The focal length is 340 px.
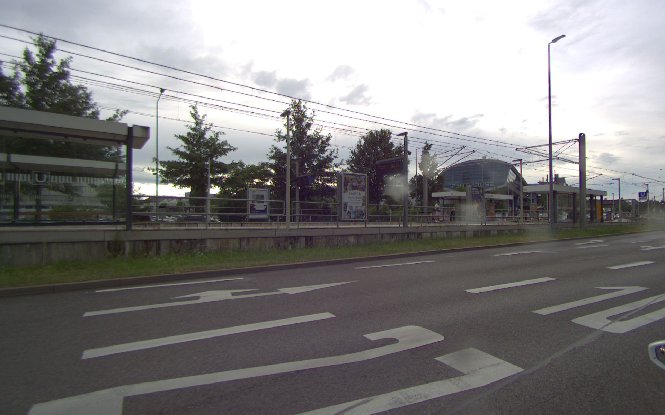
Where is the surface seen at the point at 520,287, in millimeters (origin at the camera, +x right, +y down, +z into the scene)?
(3718, 1502, 6841)

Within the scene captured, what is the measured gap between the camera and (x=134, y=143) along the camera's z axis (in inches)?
402

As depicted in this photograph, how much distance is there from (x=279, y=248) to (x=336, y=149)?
93.0 feet

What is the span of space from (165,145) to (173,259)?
26.5 metres

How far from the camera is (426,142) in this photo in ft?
175

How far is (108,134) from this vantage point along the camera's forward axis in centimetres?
902

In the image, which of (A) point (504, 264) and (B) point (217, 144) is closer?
(A) point (504, 264)

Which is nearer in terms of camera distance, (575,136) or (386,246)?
(386,246)

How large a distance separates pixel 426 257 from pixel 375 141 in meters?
36.2

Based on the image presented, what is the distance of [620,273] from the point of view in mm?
8485

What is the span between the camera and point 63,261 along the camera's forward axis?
7947 mm

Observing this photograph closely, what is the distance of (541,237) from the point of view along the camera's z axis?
17943 millimetres

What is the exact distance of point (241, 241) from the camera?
35.7ft

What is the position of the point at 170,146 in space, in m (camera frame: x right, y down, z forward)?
(-15.41, -5.69, 31.96)

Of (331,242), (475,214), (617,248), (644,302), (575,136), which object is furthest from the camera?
(575,136)

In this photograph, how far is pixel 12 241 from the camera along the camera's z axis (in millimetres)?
7703

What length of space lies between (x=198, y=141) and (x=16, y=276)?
1155 inches

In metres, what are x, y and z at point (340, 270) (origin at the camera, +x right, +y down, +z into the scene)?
(0.15, 1.47, 8.54)

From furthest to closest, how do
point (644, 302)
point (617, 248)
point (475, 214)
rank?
point (475, 214) > point (617, 248) > point (644, 302)

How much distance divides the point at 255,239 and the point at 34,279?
5.68 meters

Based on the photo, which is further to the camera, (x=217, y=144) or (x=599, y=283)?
(x=217, y=144)

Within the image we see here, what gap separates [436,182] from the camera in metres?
52.1

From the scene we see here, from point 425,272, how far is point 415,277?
64cm
